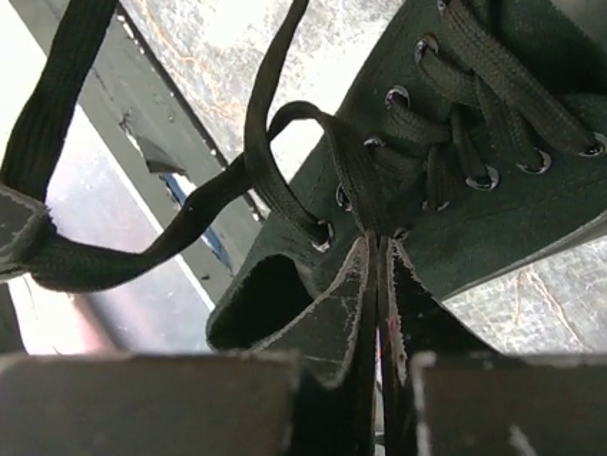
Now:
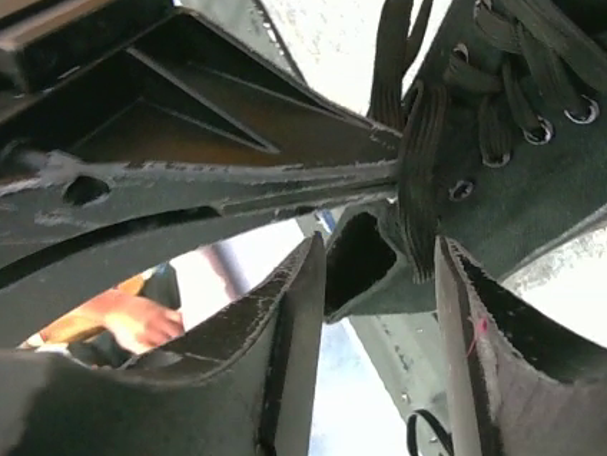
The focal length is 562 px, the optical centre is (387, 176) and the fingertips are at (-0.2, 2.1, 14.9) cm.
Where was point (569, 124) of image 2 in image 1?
[518, 173]
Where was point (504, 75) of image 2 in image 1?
[453, 125]
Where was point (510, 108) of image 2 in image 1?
[458, 158]
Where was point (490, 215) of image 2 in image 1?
[421, 253]
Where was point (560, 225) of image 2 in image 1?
[497, 263]
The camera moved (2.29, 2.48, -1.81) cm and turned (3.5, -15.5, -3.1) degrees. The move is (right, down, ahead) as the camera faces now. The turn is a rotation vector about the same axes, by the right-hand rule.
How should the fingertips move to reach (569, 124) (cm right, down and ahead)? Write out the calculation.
Match in image 1: (518, 173)
Lens distortion: small
Without the rotation = (518, 173) rotated by (-3.5, 15.5, 3.1) degrees = (693, 221)
Parallax in x = 693 - 569 = 124 px
Pixels from centre = 693 - 387 = 306 px
Depth = (focal length * move right - pixels from centre * move ahead) / parallax = (562 * 2.29 - 306 * (-1.81)) / 124 = (1286.98 - (-553.86)) / 124 = 1840.84 / 124 = 14.8 cm
Right of the camera = (x - centre x) * depth / focal length = (569 - 387) * 14.8 / 562 = 4.8 cm
Down from the camera = (y - centre y) * depth / focal length = (124 - 176) * 14.8 / 562 = -1.4 cm
Offset = (right, down, depth) - fingertips = (4.8, -1.4, 14.8) - (-0.2, 2.1, 14.9) = (5.0, -3.5, -0.1) cm
Is that point where the fingertips would close? no
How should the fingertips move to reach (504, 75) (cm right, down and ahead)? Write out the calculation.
Match in image 1: (453, 125)
Lens distortion: small
Without the rotation = (453, 125) rotated by (-3.5, 15.5, 3.1) degrees = (618, 165)
Parallax in x = 618 - 504 = 114 px
Pixels from centre = 618 - 387 = 231 px
Depth = (focal length * move right - pixels from centre * move ahead) / parallax = (562 * 2.29 - 231 * (-1.81)) / 114 = (1286.98 - (-418.11)) / 114 = 1705.09 / 114 = 15.0 cm
Right of the camera = (x - centre x) * depth / focal length = (504 - 387) * 15.0 / 562 = 3.1 cm
Down from the camera = (y - centre y) * depth / focal length = (75 - 176) * 15.0 / 562 = -2.7 cm
Offset = (right, down, depth) - fingertips = (3.1, -2.7, 15.0) - (-0.2, 2.1, 14.9) = (3.3, -4.8, 0.1) cm
Is that point where the fingertips would close? no
